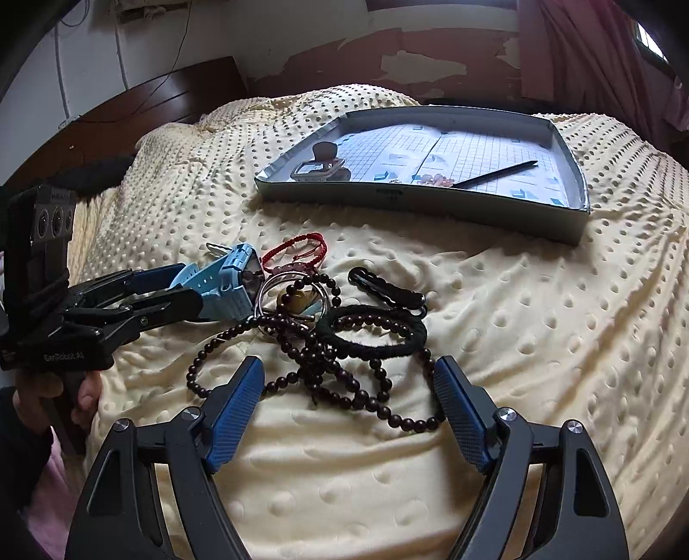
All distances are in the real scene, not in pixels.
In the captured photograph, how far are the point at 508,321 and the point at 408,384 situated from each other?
2.49 inches

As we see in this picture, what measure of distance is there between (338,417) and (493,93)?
1.21 metres

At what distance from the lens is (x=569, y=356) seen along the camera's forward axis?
0.09 meters

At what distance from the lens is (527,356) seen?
0.10 metres

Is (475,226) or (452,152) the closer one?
(475,226)

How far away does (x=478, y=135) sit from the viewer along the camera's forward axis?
0.29m

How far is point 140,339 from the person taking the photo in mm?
161

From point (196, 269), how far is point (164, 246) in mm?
78

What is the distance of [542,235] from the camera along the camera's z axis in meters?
0.15

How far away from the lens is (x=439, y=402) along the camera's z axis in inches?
4.00

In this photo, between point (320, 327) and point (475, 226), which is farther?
point (475, 226)

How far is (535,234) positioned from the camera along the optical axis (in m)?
0.16

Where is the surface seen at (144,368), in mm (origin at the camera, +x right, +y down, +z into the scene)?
(-140, 54, 139)

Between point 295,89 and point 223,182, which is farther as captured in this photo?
point 295,89

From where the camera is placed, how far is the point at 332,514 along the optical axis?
2.81 inches

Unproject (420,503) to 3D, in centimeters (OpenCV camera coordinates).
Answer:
(2.6, 7.6, 6.9)

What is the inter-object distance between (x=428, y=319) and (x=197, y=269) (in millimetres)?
181

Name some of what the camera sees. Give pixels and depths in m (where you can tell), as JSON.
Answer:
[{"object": "black stick", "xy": [495, 173], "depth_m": 0.225}, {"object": "red cord bracelet", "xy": [301, 250]}, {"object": "dark bead strand", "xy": [344, 379]}, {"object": "light blue smartwatch", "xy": [224, 284], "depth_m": 0.155}, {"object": "black hair tie", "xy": [374, 336]}, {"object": "black hair clip", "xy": [387, 288], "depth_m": 0.159}]
